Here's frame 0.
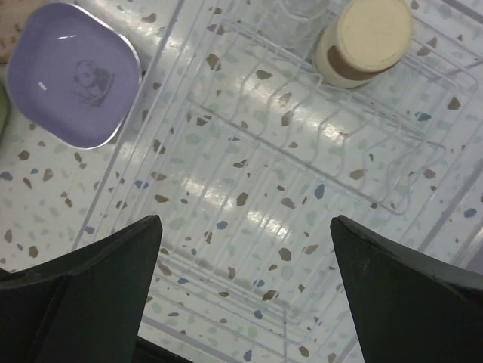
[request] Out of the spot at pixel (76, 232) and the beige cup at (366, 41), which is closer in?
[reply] the beige cup at (366, 41)
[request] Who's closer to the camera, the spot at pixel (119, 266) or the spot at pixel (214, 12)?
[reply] the spot at pixel (119, 266)
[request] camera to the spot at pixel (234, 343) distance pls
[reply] 44.7 cm
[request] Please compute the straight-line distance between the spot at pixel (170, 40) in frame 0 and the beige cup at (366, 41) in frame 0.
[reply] 23.1 cm
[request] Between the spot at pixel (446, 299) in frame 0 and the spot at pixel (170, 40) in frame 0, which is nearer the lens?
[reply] the spot at pixel (446, 299) in frame 0
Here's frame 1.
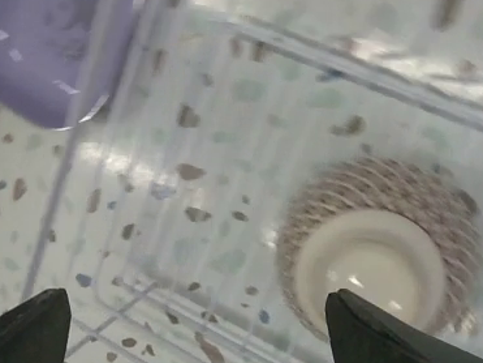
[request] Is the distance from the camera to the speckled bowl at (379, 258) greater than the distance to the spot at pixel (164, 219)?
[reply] no
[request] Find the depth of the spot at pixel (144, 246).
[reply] 38.3 cm
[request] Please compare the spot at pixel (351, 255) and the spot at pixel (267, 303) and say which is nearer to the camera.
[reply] the spot at pixel (351, 255)
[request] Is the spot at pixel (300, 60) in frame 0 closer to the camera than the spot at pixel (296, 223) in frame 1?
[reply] no
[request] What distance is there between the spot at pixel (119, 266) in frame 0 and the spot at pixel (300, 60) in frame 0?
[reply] 33.0 cm
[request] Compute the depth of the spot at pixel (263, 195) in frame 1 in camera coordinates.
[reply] 35.1 cm
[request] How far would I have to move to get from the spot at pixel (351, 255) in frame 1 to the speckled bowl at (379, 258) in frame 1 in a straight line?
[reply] 1.3 cm
